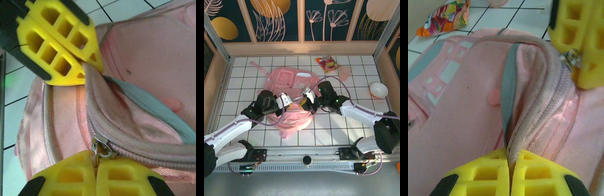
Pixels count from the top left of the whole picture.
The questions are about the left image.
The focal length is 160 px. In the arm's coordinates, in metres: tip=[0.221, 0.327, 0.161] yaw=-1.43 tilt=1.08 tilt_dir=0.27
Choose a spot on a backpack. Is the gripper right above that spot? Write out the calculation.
Backpack: at (156, 61)
Spot straight below the gripper: (94, 159)
Error right in the picture ~ 0.062 m
Error up in the picture ~ 0.106 m
Picture right, in the arm's axes = (cos(yaw), sin(yaw)) = (cos(-1.43), sin(-1.43)) = (0.140, -0.990)
Picture up, in the arm's axes = (-sin(yaw), cos(yaw)) = (0.990, 0.140)
Move = error right * picture right + error up * picture up = 0.062 * (0.140, -0.990) + 0.106 * (0.990, 0.140) = (0.114, -0.047) m
New position = tip + move = (0.221, 0.327) + (0.114, -0.047) = (0.335, 0.280) m
Distance to move = sqrt(0.114**2 + (-0.047)**2) = 0.123 m
Lined up (within 0.02 m)? 0.123 >= 0.02, so no
